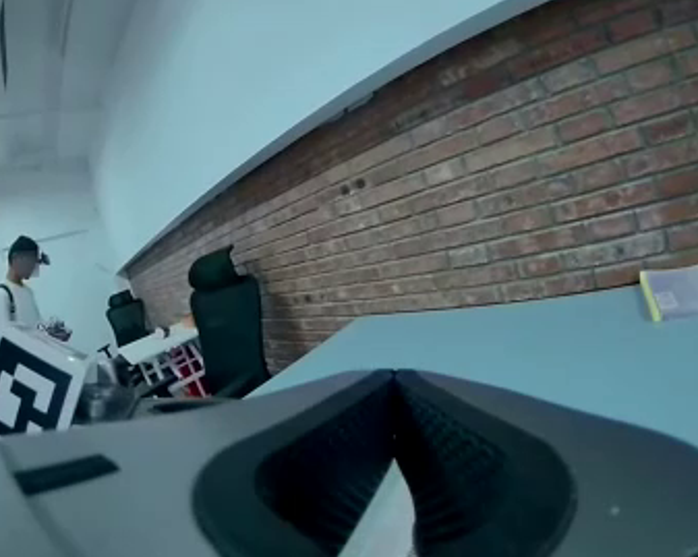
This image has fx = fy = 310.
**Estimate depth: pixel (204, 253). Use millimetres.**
Close to 1924 millimetres.

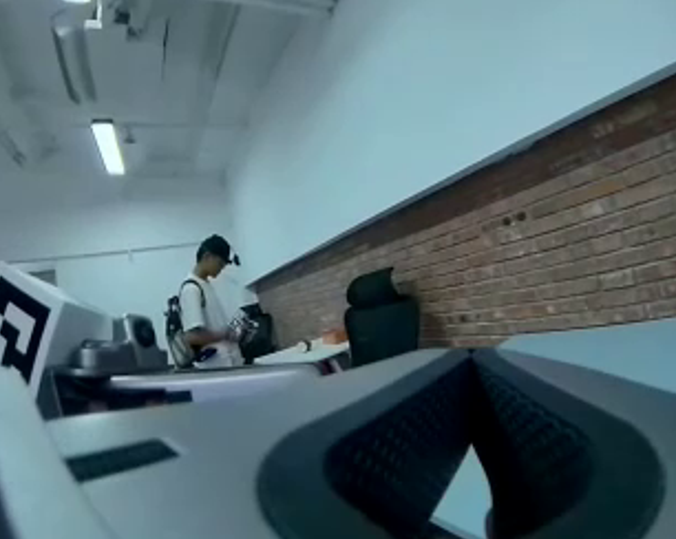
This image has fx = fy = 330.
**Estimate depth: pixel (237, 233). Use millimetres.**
Close to 4938 millimetres.

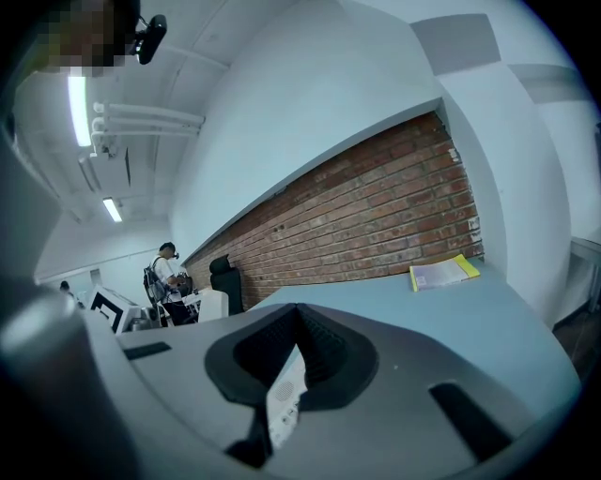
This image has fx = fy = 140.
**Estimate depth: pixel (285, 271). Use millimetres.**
Close to 1061 millimetres.

